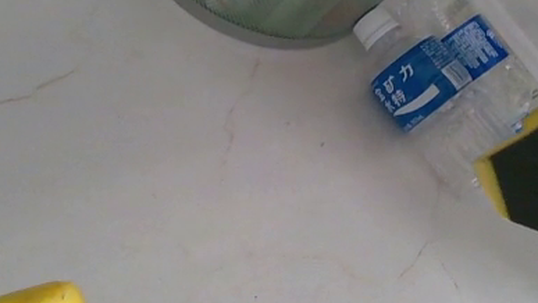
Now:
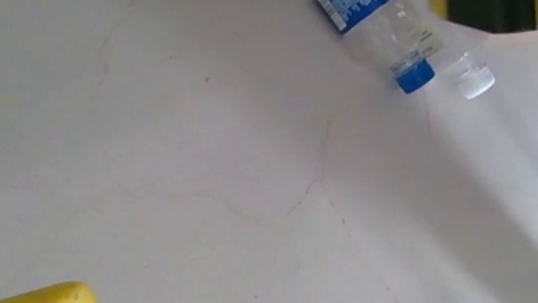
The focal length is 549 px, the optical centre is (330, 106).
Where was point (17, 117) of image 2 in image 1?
[157, 183]
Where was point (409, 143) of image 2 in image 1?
hidden
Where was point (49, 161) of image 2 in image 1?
[183, 224]
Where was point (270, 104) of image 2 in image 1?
[381, 167]
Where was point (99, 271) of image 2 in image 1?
out of view
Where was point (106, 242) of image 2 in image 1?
[232, 302]
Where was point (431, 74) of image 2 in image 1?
out of view
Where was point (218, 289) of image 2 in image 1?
out of view
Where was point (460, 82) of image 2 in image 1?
out of view
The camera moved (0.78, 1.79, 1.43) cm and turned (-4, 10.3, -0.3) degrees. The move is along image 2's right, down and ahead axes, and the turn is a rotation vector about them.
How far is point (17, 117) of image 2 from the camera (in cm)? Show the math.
Same point in image 1: (157, 183)
Lens distortion: small
With the camera's turn undone = (157, 183) rotated by (4, -10.3, 0.3) degrees = (42, 147)
Shift in y = 147 - 117 = 30 px
Pixels from centre = 147 - 106 = 41 px
Depth = (focal length * move down - pixels from centre * move ahead) / shift = (549 * 1.79 - 41 * 1.43) / 30 = (982.71 - 58.63) / 30 = 924.08 / 30 = 30.8 cm
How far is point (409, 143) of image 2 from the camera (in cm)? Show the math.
Same point in image 1: hidden, so can't triangulate
Estimated depth ≈ 45.3 cm
